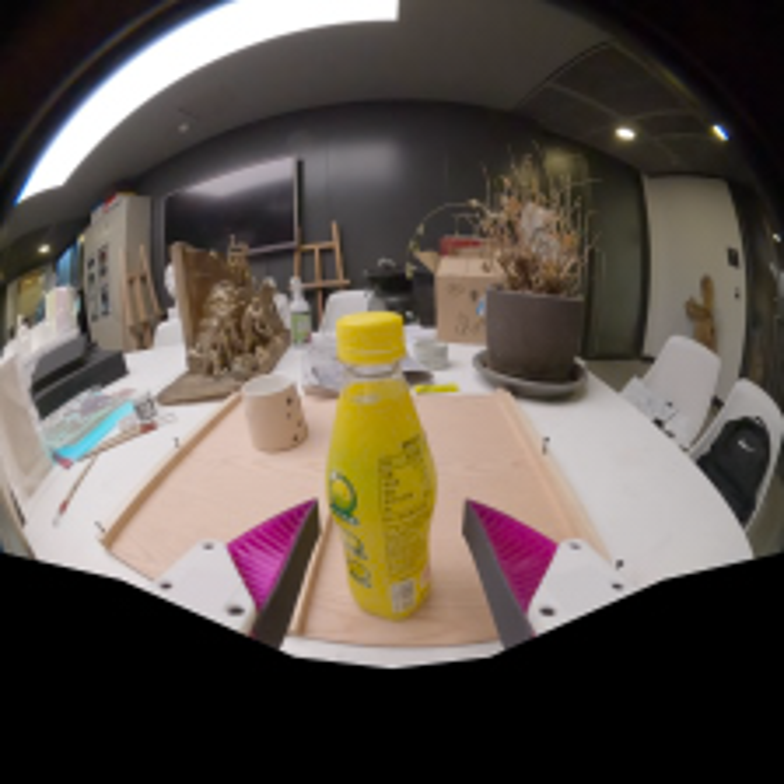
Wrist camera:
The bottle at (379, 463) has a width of 5.2 cm.
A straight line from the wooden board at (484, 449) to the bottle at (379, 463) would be 31.4 cm long.
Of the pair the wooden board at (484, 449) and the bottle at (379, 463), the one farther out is the wooden board.
